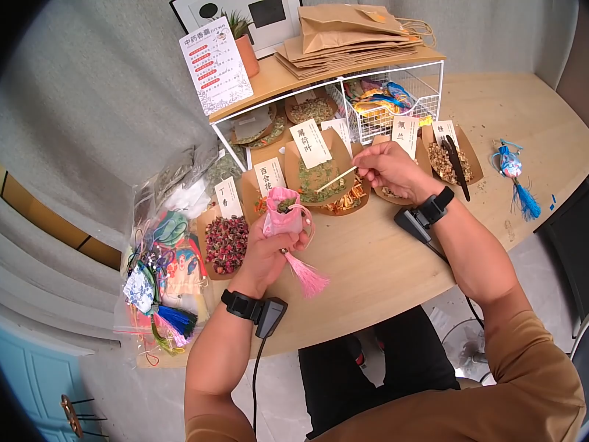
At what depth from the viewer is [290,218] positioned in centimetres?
31.0

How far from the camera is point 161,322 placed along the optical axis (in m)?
0.36

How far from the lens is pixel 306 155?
44.6 cm

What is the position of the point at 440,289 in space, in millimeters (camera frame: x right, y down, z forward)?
(242, 117, 308)

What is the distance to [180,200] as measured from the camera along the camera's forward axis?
537 mm

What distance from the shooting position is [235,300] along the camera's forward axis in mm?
321

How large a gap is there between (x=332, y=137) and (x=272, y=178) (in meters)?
0.15

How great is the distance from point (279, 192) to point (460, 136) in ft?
1.40

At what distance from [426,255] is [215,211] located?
429 millimetres

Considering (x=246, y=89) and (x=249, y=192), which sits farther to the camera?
(x=249, y=192)

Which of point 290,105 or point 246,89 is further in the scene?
point 290,105

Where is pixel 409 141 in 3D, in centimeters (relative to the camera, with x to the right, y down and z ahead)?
(24.0, -17.0, 41.2)

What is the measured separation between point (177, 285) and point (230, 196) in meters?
0.22

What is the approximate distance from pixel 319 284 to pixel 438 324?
867 mm

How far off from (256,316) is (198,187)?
0.37m

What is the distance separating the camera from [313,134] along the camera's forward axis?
1.449 feet

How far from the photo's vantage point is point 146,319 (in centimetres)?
37.9

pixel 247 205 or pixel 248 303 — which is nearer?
pixel 248 303

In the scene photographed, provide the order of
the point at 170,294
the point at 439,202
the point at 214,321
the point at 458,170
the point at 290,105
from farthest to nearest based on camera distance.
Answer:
the point at 290,105
the point at 170,294
the point at 458,170
the point at 214,321
the point at 439,202

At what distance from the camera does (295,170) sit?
0.44 metres

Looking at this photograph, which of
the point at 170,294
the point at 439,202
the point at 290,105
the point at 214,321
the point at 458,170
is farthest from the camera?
the point at 290,105

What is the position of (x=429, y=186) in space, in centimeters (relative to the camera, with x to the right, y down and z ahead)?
(19.2, -5.0, 28.1)

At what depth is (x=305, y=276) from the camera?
0.37 m
